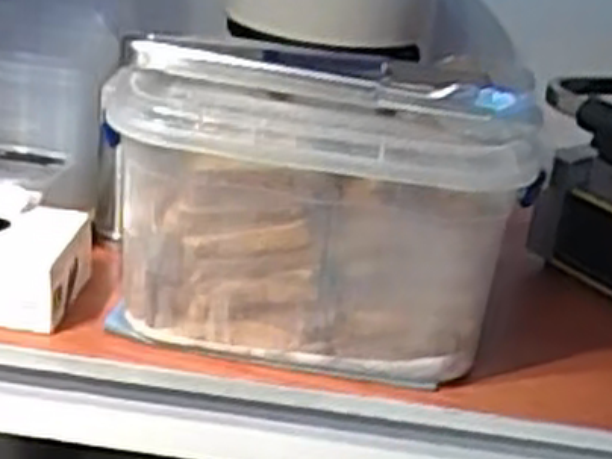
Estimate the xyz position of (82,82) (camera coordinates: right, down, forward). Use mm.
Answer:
(-204, -133, 1047)

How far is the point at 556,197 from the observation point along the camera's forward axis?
3.656 ft

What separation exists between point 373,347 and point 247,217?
0.485 ft

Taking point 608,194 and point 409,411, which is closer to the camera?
point 409,411

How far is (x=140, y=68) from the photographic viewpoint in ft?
2.989

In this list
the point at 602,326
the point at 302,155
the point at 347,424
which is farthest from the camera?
the point at 602,326

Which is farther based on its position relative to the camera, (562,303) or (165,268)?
(562,303)

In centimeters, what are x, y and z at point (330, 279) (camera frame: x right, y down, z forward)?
(2.0, 3.9, 88.0)

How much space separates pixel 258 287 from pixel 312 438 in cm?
14.1

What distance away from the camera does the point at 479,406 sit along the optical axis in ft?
3.019

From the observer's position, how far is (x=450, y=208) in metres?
0.849

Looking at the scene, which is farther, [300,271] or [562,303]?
[562,303]

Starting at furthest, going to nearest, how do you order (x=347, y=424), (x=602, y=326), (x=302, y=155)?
(x=602, y=326) → (x=347, y=424) → (x=302, y=155)

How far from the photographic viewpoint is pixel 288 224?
85.7 cm

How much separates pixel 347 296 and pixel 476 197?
0.128 meters

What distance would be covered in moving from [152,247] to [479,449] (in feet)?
1.029

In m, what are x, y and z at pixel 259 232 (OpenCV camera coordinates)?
(-0.035, 0.002, 0.864)

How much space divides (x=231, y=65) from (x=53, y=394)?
12.00 inches

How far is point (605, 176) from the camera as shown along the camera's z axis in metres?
1.102

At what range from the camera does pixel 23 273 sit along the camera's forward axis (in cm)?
91.1

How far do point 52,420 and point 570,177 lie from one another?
538 mm

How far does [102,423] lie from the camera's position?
94.0 centimetres

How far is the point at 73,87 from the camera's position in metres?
1.042
